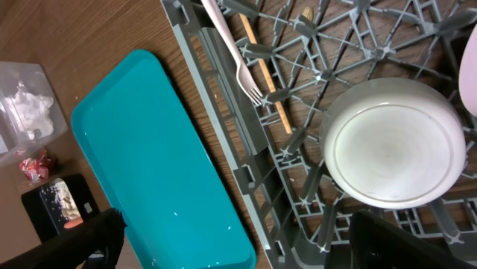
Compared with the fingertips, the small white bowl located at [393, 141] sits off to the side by 12.1 cm to the right.
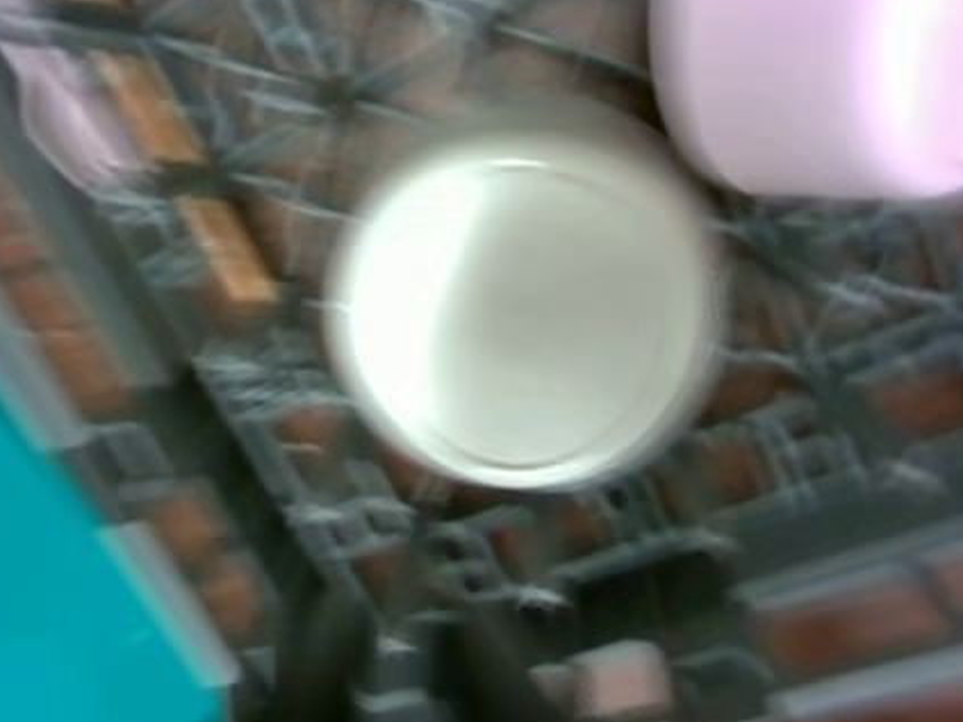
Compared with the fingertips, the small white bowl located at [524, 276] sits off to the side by 3.0 cm to the right.
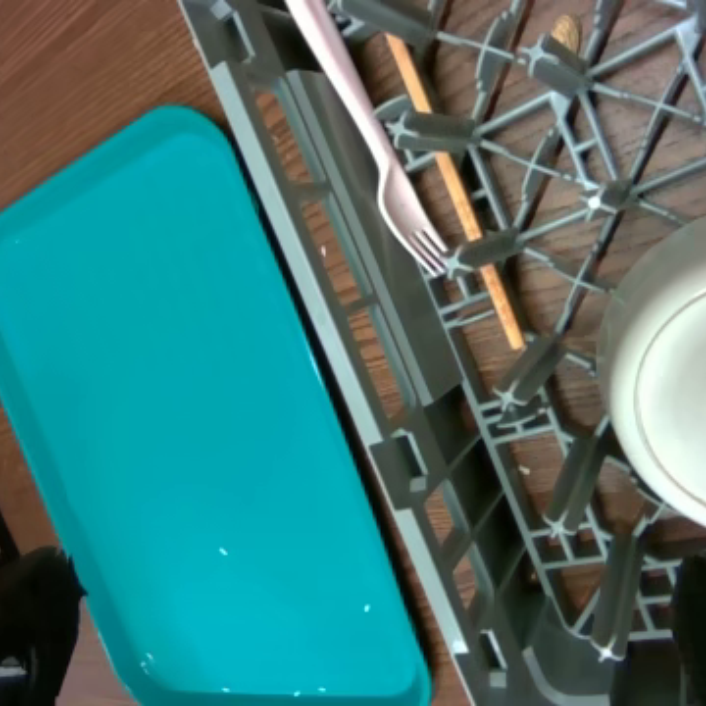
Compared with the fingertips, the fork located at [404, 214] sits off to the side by 1.2 cm to the right.
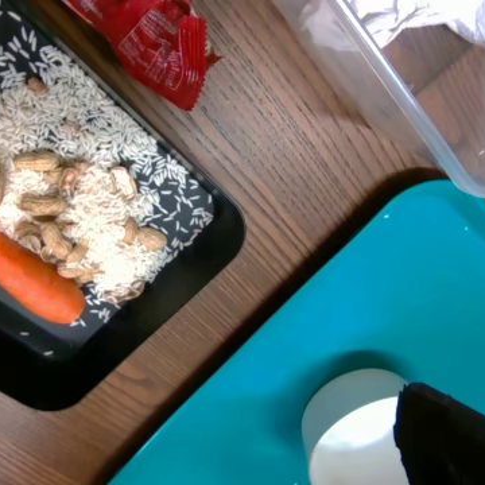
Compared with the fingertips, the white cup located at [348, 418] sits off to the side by 12.1 cm to the right.
